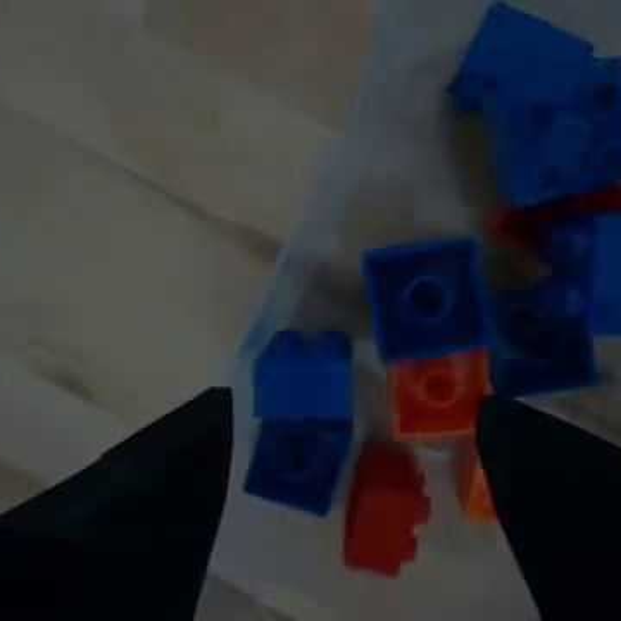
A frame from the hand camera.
From the camera's view, the red block at 390,502 is located, with respect to the hand, on the right.
If the robot picked up the larger blue block at 301,368, it would carry it to the small blue block at 425,276 by moving it to the right in the frame.
In image terms, the vertical direction the red block at 390,502 must move to reach the larger blue block at 301,368 is up.
Vertical direction in the photo, the small blue block at 425,276 to the red block at 390,502: down.
